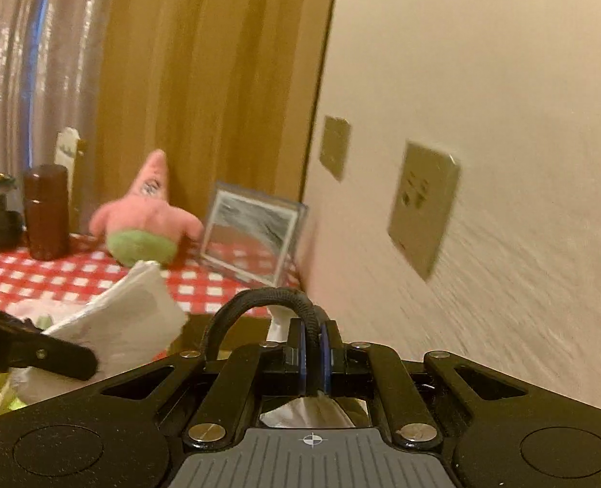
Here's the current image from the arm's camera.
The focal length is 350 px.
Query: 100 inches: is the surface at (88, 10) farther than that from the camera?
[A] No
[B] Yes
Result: [A] No
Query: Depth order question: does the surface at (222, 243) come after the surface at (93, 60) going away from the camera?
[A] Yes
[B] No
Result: [B] No
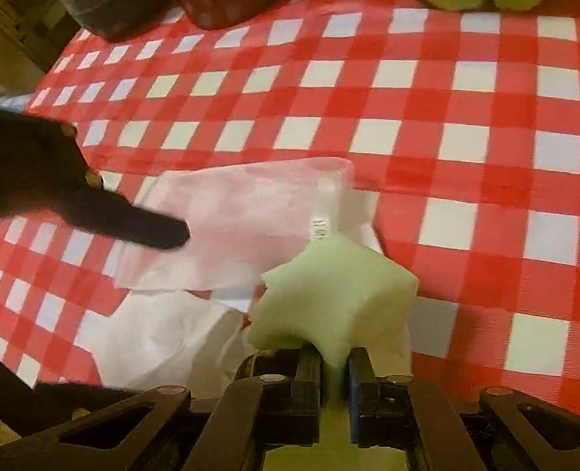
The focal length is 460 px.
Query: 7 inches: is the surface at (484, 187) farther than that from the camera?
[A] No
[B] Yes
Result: [B] Yes
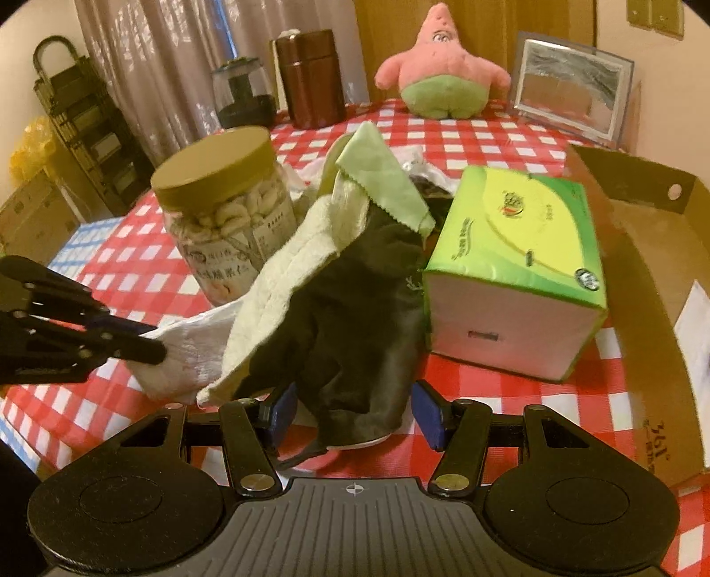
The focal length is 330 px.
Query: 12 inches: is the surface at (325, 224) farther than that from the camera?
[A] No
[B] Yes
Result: [A] No
